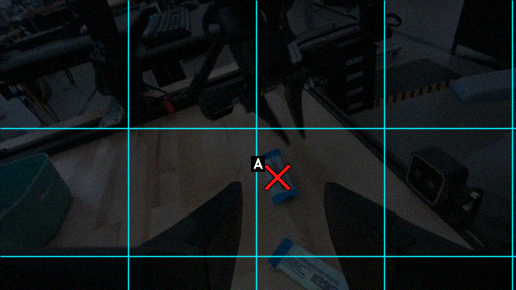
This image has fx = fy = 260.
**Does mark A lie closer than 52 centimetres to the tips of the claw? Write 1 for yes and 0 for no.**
1

